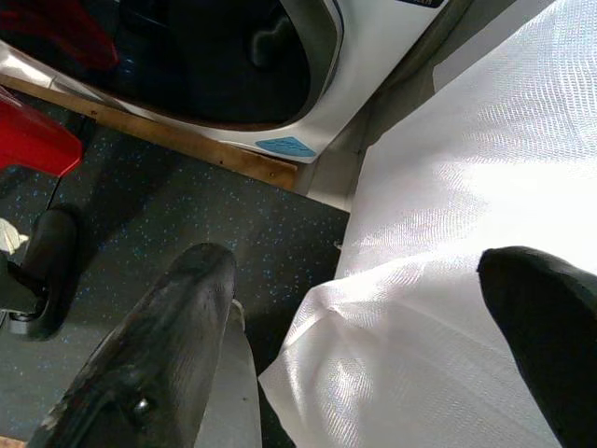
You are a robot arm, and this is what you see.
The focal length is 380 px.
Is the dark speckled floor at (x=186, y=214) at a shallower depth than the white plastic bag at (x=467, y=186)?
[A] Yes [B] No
[B]

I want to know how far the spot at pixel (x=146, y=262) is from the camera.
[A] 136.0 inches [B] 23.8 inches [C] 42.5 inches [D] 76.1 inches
[B]

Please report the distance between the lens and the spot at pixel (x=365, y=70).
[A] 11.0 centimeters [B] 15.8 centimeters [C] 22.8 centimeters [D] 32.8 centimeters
[D]

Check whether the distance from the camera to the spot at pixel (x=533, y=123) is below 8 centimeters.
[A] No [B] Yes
[A]

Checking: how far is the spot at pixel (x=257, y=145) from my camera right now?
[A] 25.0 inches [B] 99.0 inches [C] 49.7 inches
[A]

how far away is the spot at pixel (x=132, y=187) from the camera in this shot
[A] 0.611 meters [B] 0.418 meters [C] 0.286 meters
[A]

